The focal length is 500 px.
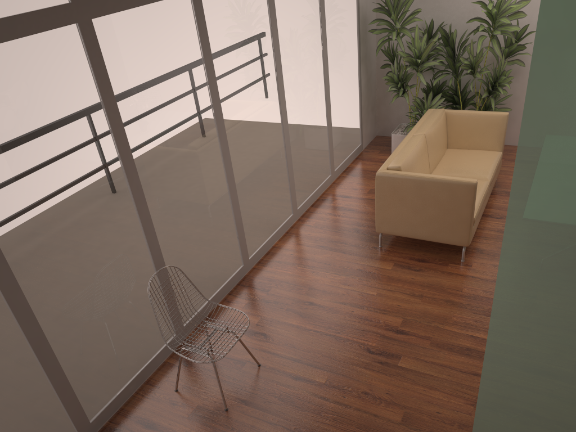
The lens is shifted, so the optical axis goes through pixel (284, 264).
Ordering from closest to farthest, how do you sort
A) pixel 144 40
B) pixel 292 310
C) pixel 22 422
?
pixel 22 422, pixel 144 40, pixel 292 310

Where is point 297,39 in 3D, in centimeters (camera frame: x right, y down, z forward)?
(13, -216, 477)

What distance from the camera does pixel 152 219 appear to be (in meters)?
3.47

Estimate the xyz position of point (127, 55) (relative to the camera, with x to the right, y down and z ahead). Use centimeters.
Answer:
(-95, -127, 302)

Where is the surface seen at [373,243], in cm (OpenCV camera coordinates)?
(89, -21, 495)

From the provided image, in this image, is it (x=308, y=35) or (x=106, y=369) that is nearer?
(x=106, y=369)

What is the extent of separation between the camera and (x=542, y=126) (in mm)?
1714

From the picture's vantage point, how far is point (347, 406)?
3.33 meters

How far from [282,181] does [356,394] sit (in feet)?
7.96

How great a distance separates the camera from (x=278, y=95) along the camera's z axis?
15.2 ft

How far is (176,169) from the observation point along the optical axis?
11.8 feet

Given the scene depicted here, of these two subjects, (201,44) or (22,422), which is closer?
(22,422)

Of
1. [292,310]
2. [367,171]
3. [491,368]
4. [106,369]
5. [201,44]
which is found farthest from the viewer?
[367,171]

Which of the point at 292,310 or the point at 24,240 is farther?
the point at 292,310

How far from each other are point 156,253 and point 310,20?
9.70ft

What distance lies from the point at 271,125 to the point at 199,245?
1.43 meters

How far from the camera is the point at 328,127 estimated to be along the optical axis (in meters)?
5.75

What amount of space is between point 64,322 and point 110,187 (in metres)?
0.87

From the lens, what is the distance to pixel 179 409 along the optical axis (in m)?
3.47

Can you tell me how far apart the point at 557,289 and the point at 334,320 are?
2.19 m

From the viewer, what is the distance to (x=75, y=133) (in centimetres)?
280

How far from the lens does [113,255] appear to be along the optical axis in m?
3.22

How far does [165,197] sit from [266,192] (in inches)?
56.4
